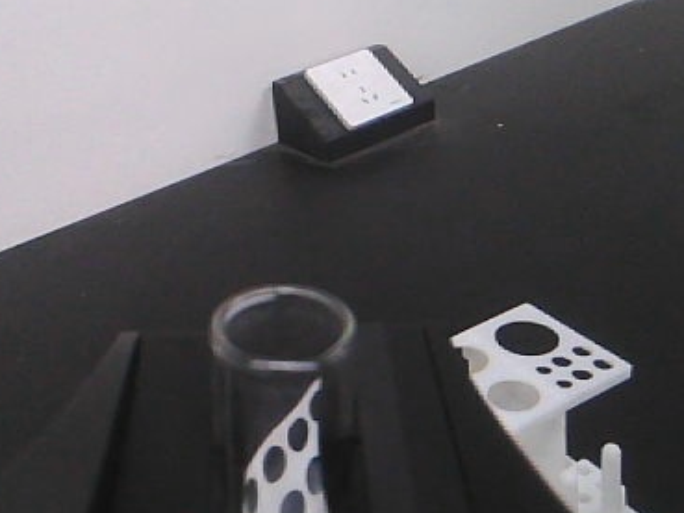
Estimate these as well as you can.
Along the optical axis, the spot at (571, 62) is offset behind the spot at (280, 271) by 33.2 cm.
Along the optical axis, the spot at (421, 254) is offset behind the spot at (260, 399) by 63.3 cm.
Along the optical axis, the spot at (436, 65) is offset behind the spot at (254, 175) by 16.5 cm.
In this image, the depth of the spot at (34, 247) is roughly 80.7 cm.
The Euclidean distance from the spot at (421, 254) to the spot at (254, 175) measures 22.9 cm.
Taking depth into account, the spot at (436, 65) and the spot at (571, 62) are 15.5 cm apart.
